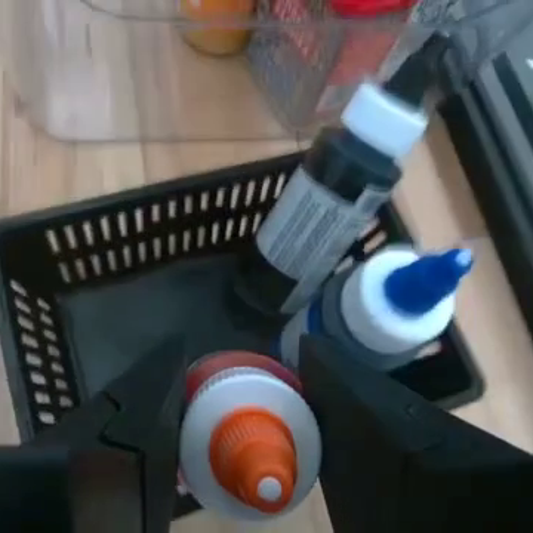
distance camera the white cap seen at x=385, y=122
No need to be exact. Write numbers in words.
sixteen centimetres
What's the distance from my viewpoint to the black bin seen at x=70, y=258? No need to be exact. Write numbers in words.
twenty centimetres
how far away is the black bin seen at x=70, y=258 from the blue nozzle seen at x=406, y=290
No need to be exact. Write numbers in words.
thirteen centimetres
Ranking the blue nozzle seen at x=406, y=290 and the orange nozzle seen at x=240, y=438 by distance from the camera, which comes out farther?
the blue nozzle
Compute the norm of the vector from the orange nozzle seen at x=240, y=438 to the white cap seen at x=385, y=122. No need to be exact. Write numbers in words.
twelve centimetres
